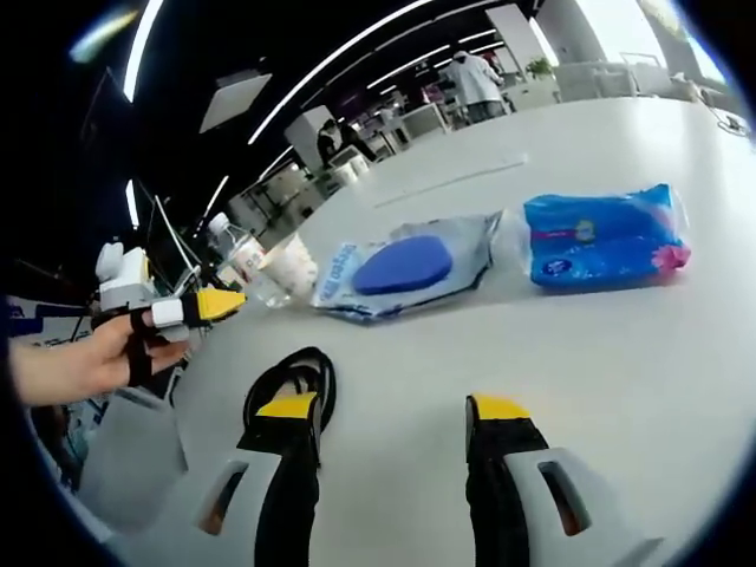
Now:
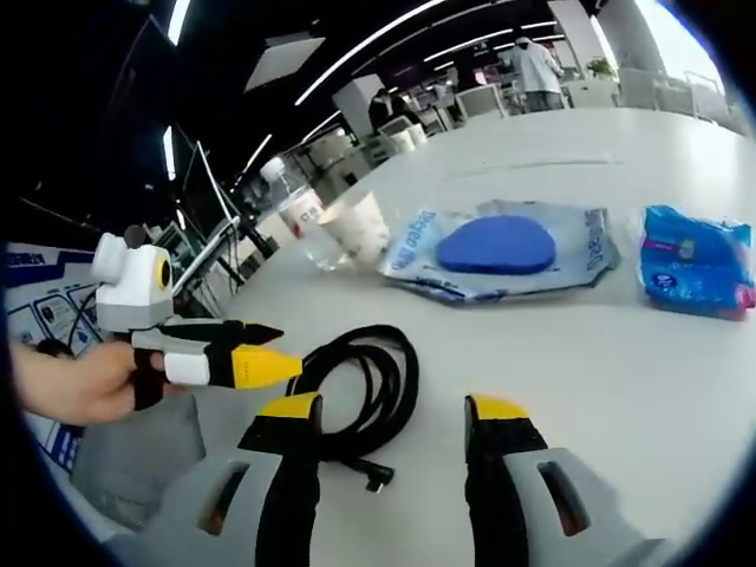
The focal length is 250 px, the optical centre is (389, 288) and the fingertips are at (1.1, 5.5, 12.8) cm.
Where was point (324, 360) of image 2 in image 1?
[269, 384]
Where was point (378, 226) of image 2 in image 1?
[306, 264]
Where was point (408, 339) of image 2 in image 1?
[328, 358]
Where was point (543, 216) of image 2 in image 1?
[445, 231]
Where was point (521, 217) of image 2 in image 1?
[425, 237]
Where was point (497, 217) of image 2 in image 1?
[405, 240]
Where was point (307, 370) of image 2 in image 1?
[257, 393]
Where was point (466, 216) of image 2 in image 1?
[380, 244]
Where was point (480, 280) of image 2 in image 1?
[388, 299]
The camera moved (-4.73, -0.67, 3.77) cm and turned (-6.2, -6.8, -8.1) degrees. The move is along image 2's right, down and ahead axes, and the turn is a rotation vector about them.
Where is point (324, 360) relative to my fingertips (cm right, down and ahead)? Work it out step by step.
Match in image 1: (269, 384)
Lens distortion: too large to triangulate
Estimated depth ≈ 19.9 cm
Right of the camera ≈ -5.5 cm
Down from the camera ≈ 6.1 cm
Offset = (right, down, depth) − fingertips = (-5.5, 6.1, 19.9) − (1.1, 5.5, 12.8) = (-6.6, 0.6, 7.1) cm
Between the fingers? no
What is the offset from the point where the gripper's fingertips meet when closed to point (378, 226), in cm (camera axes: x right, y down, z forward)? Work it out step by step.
Match in image 1: (306, 264)
Lens distortion: too large to triangulate
Estimated depth ≈ 26.1 cm
Right of the camera = (x − centre x) × depth ÷ focal length = (378 − 389) × 26.1 ÷ 250 = -1.1 cm
Down from the camera = (y − centre y) × depth ÷ focal length = (226 − 288) × 26.1 ÷ 250 = -6.5 cm
Offset = (right, down, depth) − fingertips = (-1.1, -6.5, 26.1) − (1.1, 5.5, 12.8) = (-2.2, -12.0, 13.3) cm
Between the fingers? no
